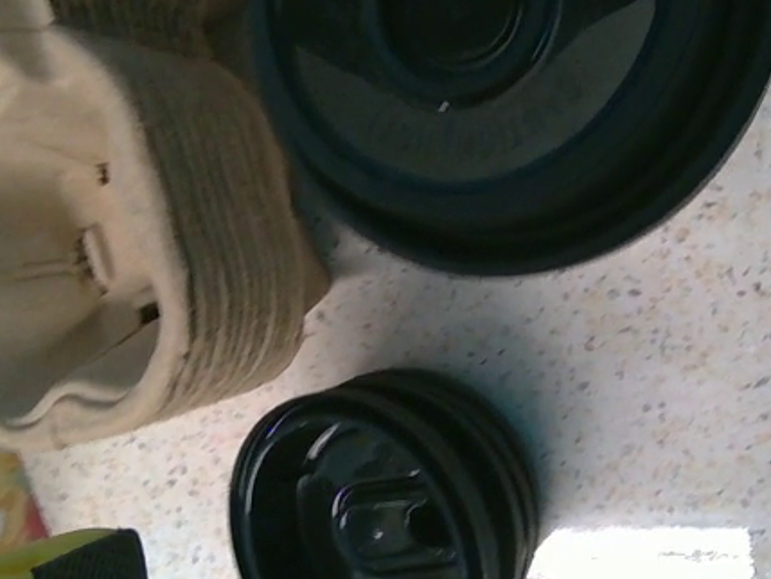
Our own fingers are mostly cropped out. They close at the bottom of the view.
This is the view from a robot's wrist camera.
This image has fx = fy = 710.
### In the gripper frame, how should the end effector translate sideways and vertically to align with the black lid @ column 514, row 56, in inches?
right: 0.2 inches / up: 2.4 inches

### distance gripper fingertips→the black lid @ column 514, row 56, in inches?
2.7 inches

